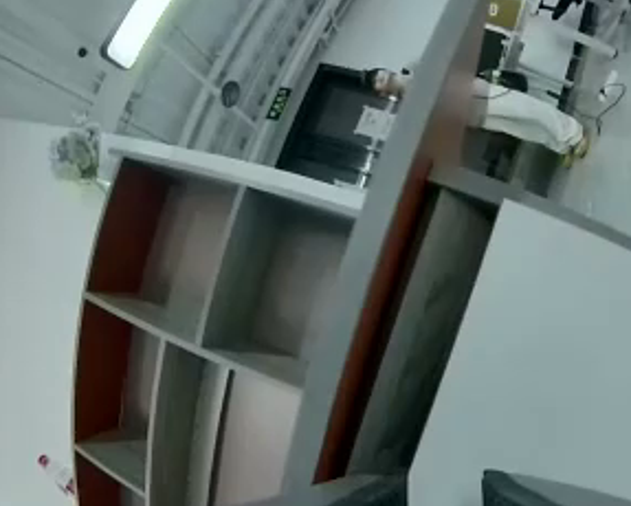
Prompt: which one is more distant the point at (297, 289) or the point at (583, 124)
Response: the point at (583, 124)

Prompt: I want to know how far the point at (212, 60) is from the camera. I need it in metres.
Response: 2.58 meters

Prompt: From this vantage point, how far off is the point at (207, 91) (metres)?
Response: 2.56 meters

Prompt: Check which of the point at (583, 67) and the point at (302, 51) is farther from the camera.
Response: the point at (302, 51)

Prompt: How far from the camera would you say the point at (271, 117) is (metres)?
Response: 2.97 meters

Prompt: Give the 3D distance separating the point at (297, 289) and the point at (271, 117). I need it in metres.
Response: 2.70 meters

